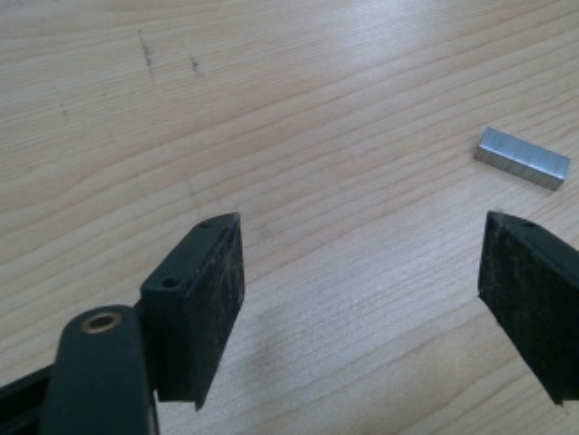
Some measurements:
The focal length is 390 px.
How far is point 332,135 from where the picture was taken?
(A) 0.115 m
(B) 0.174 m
(B) 0.174 m
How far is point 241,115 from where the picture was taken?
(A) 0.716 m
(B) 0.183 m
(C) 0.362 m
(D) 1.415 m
(B) 0.183 m
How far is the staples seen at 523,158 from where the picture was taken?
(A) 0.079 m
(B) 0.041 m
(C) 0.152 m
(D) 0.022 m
(C) 0.152 m
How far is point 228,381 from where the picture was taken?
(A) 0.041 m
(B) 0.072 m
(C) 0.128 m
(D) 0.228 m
(C) 0.128 m
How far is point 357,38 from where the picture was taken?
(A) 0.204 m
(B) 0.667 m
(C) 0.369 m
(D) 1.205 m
(A) 0.204 m
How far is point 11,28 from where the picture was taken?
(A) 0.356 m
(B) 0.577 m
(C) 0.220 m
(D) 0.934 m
(C) 0.220 m
